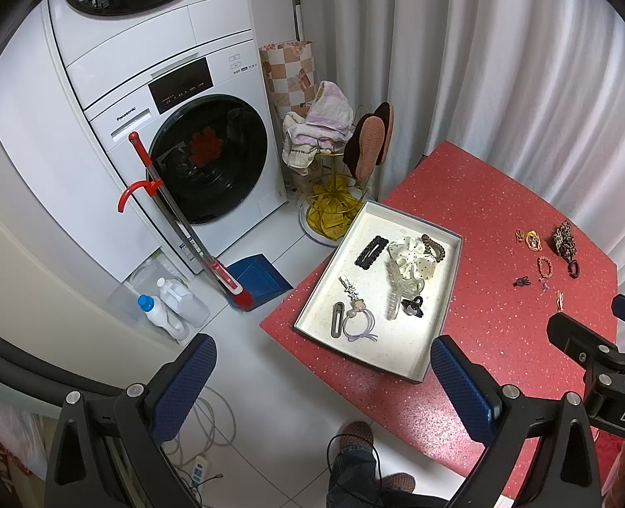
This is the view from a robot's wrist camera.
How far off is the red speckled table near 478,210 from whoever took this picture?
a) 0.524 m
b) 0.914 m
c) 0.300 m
a
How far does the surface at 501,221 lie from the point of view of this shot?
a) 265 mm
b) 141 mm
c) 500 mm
c
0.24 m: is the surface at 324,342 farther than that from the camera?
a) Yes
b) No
a
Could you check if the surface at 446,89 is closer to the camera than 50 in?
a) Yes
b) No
a
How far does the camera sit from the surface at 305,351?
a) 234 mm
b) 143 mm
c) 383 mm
c
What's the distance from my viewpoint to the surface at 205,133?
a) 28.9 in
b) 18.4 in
a
